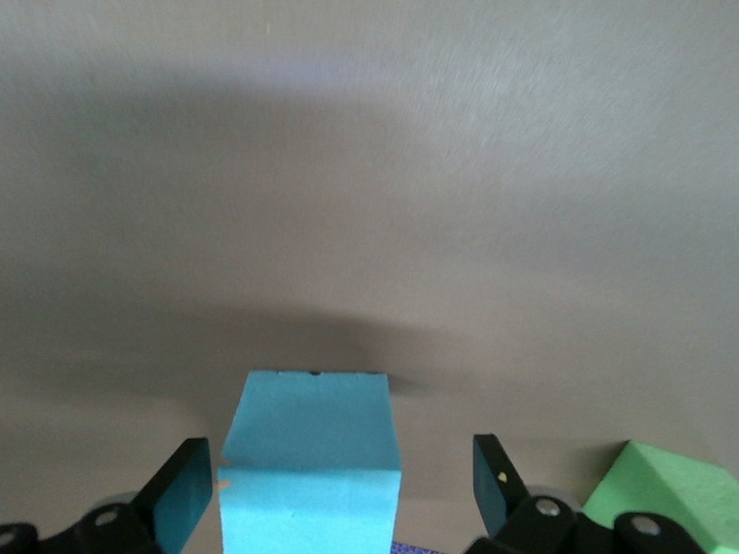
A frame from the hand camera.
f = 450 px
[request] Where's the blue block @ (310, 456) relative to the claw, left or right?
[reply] Left.
